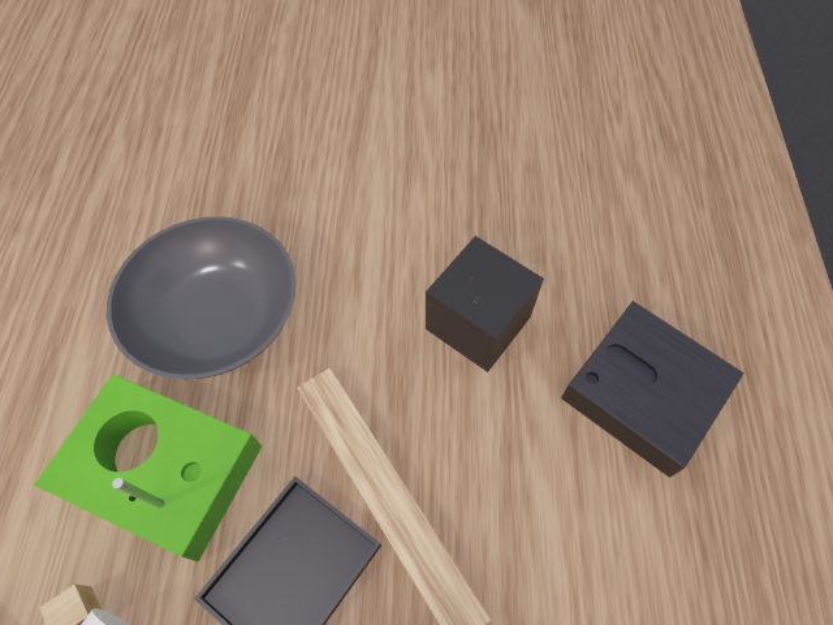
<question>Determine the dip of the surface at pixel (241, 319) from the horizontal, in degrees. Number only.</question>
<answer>0</answer>
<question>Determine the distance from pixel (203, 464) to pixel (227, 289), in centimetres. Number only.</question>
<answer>13.5</answer>
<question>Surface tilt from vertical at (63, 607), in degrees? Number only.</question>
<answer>90</answer>
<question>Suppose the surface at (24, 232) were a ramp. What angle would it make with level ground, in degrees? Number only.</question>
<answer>0</answer>
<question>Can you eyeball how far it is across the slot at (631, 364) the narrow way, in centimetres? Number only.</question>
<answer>1.6</answer>
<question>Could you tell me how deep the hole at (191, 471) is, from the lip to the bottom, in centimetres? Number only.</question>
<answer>0.5</answer>
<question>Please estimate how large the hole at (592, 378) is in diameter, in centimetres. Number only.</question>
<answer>0.9</answer>
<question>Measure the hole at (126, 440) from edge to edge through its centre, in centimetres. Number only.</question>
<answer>3.8</answer>
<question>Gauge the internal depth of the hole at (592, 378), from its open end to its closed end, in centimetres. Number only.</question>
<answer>0.4</answer>
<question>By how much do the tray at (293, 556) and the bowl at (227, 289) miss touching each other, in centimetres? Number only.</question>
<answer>7.7</answer>
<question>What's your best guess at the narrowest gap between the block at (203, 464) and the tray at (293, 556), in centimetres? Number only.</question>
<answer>1.5</answer>
